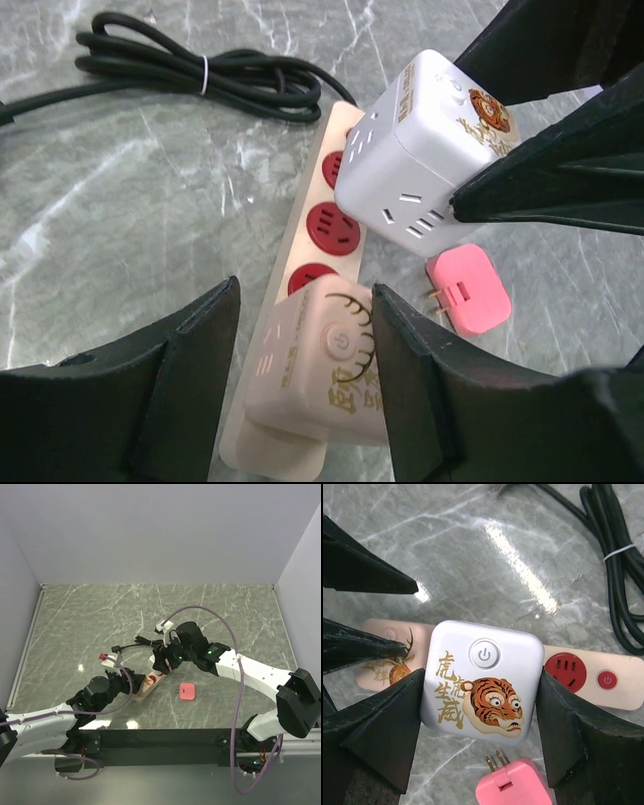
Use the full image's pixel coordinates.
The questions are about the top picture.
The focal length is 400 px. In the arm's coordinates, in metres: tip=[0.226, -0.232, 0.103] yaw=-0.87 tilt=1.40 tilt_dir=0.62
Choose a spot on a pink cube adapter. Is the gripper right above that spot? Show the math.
Pink cube adapter: at (471, 290)
Where the gripper would land: (292, 300)
Gap right in the picture ≈ 0.166 m
Gap up in the picture ≈ 0.056 m
Picture right, in the arm's axes = (cos(yaw), sin(yaw)) = (cos(-0.87), sin(-0.87)) = (0.645, -0.764)
Picture up, in the arm's axes = (-sin(yaw), cos(yaw)) = (0.764, 0.645)
Move = gap right · picture right + gap up · picture up = 0.166 · (0.645, -0.764) + 0.056 · (0.764, 0.645) = (0.150, -0.091) m
Target = tip + move = (0.226, -0.232) + (0.150, -0.091) = (0.376, -0.323) m
Distance to move = √(0.150² + (-0.091)²) = 0.175 m
Lined up (within 0.02 m)? 0.175 ≥ 0.02, so no
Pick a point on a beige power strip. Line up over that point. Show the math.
Beige power strip: at (302, 232)
Where the gripper would land: (292, 300)
Gap right in the picture ≈ 0.023 m
Gap up in the picture ≈ 0.063 m
Picture right, in the arm's axes = (cos(yaw), sin(yaw)) = (cos(-0.87), sin(-0.87)) = (0.645, -0.764)
Picture up, in the arm's axes = (-sin(yaw), cos(yaw)) = (0.764, 0.645)
Move = gap right · picture right + gap up · picture up = 0.023 · (0.645, -0.764) + 0.063 · (0.764, 0.645) = (0.063, 0.023) m
Target = tip + move = (0.226, -0.232) + (0.063, 0.023) = (0.289, -0.209) m
Distance to move = √(0.063² + 0.023²) = 0.067 m
Already lined up (within 0.02 m)? 0.067 ≥ 0.02, so no
